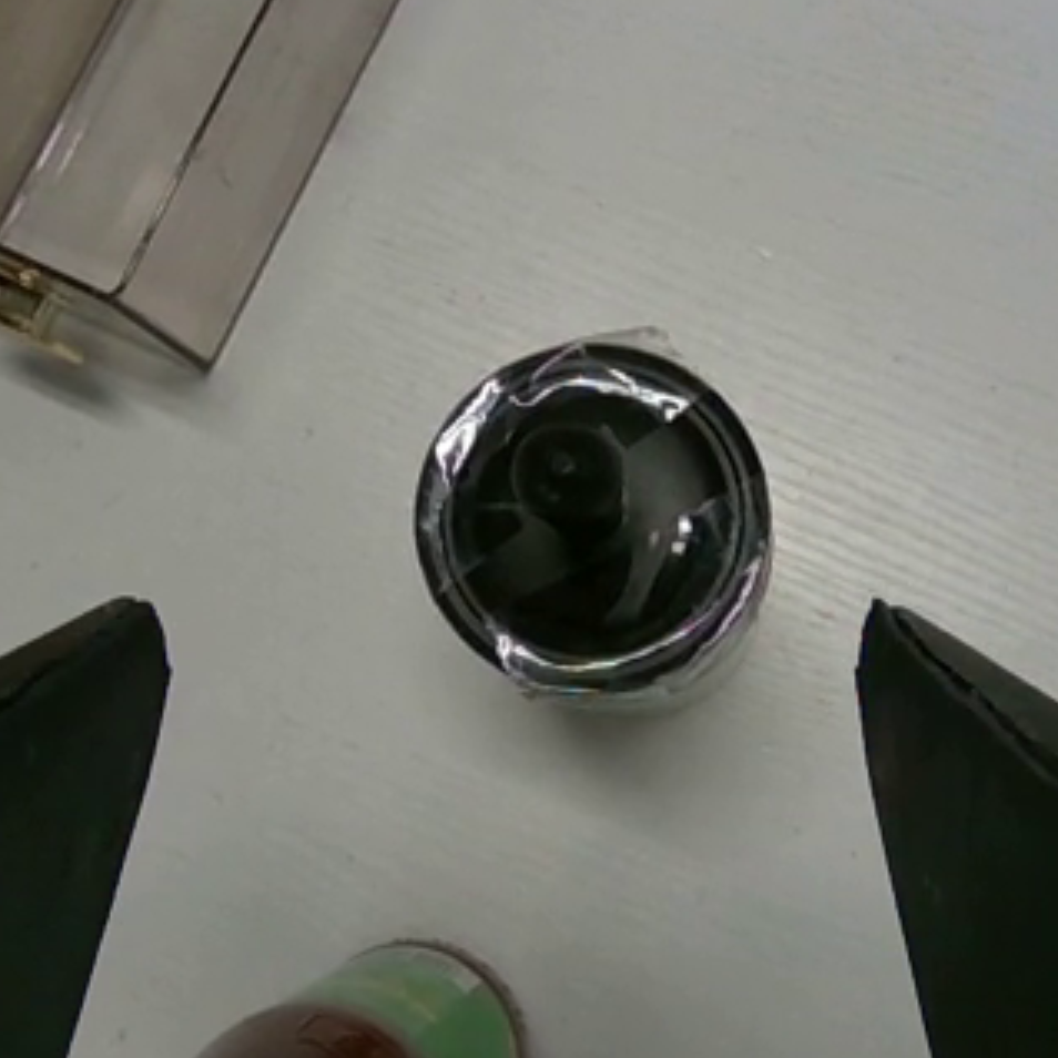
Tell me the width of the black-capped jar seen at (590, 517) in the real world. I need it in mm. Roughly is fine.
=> 62
